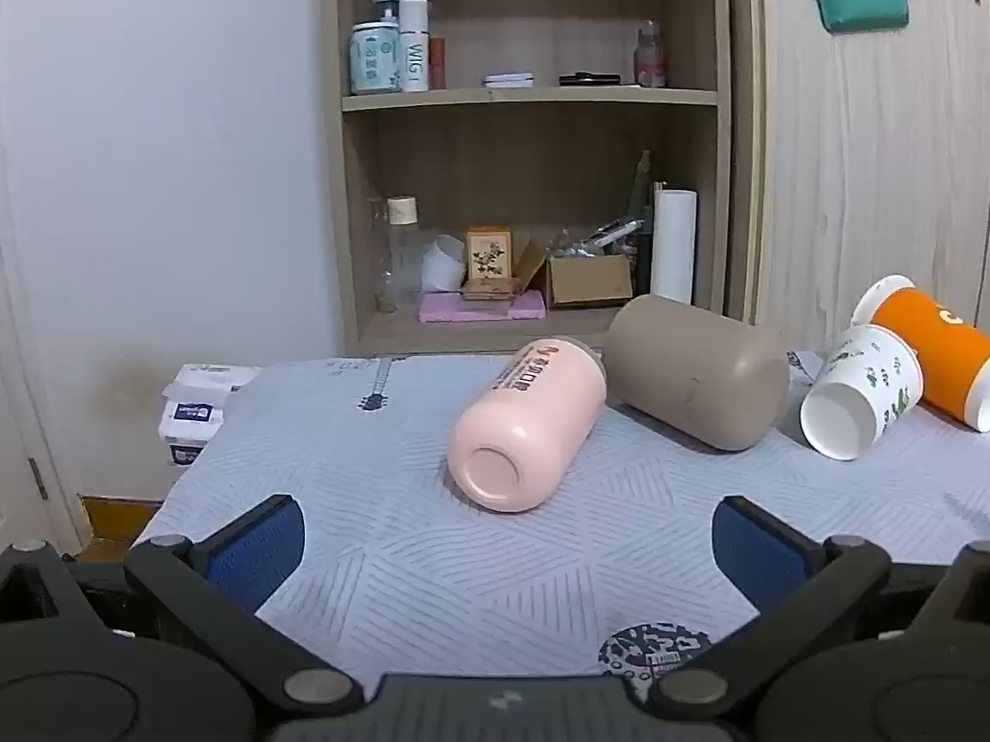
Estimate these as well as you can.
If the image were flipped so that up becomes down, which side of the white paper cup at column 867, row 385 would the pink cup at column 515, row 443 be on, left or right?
Left.

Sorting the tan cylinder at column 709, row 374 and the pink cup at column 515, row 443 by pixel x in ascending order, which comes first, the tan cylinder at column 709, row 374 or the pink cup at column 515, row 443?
The pink cup.

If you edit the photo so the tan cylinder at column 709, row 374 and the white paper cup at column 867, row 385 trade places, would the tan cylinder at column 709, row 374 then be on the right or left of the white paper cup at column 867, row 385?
Right.

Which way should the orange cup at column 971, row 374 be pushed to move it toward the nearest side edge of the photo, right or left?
Right.

